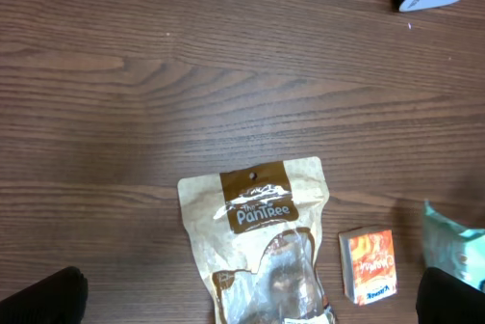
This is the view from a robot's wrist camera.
[request] Counting the beige PanTree pouch and the packet at (458, 246), how many lie further right in the image than the packet at (458, 246): none or one?
a. none b. one
[reply] a. none
[request] If the beige PanTree pouch and the packet at (458, 246) were swept rightward together in the camera's view, which of the packet at (458, 246) or the beige PanTree pouch would be at the back, liable to be bumped from behind?
a. the beige PanTree pouch b. the packet
[reply] a. the beige PanTree pouch
